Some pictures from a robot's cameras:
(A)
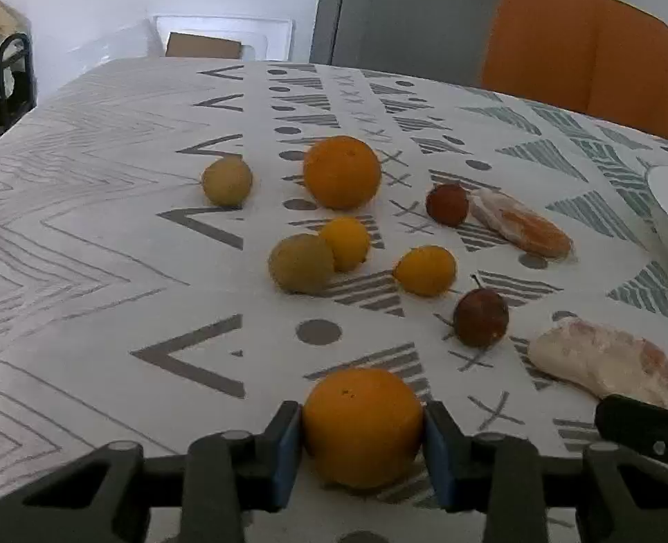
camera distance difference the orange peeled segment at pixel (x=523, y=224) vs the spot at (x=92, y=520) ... 20.9 cm.
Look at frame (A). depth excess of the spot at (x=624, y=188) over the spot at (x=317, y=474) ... 22.3 cm.
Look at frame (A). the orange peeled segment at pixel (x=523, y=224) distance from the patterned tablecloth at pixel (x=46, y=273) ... 24.6 cm.
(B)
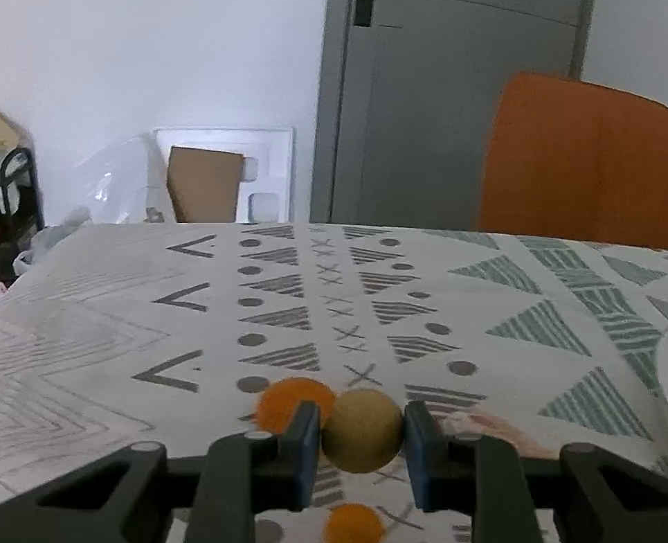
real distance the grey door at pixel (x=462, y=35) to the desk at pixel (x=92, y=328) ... 152.0 cm.
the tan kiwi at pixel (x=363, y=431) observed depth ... 13.1 cm.
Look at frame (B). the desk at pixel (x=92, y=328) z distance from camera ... 32.4 cm.
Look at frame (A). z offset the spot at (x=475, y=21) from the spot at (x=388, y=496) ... 140.2 cm.
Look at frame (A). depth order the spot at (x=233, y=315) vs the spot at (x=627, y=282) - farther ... The spot at (x=627, y=282).
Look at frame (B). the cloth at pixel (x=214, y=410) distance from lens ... 26.7 cm.
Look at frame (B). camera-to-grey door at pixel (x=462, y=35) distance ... 149.0 cm.
